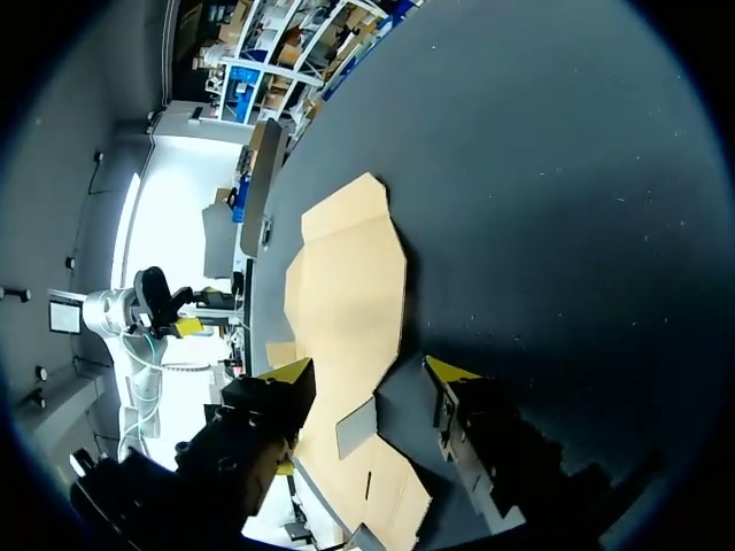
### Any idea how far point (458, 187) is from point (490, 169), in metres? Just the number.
0.023

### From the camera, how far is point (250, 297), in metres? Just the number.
1.329

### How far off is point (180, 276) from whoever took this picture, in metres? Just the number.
2.487

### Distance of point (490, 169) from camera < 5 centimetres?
No.

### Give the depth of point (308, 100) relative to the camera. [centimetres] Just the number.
216.6

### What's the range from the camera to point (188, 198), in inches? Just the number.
100.3

